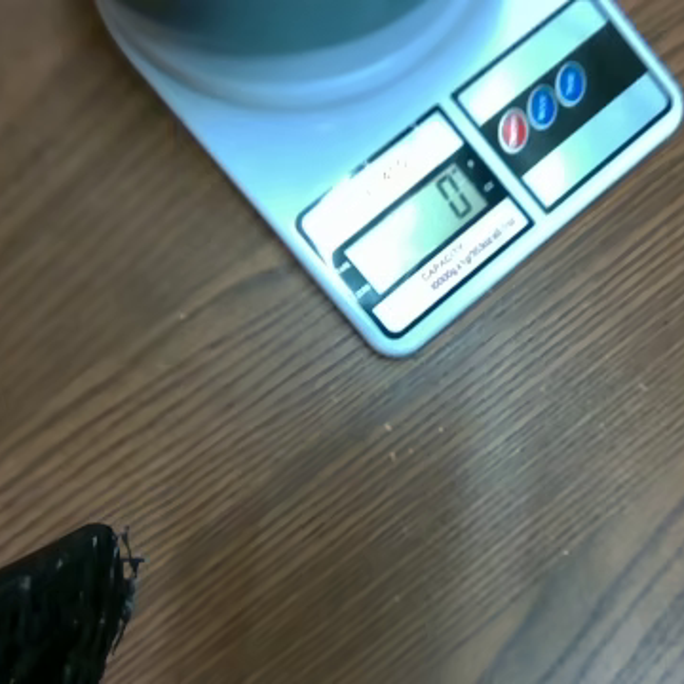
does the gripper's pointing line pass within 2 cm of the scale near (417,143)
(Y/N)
N
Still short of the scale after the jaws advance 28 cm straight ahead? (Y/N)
N
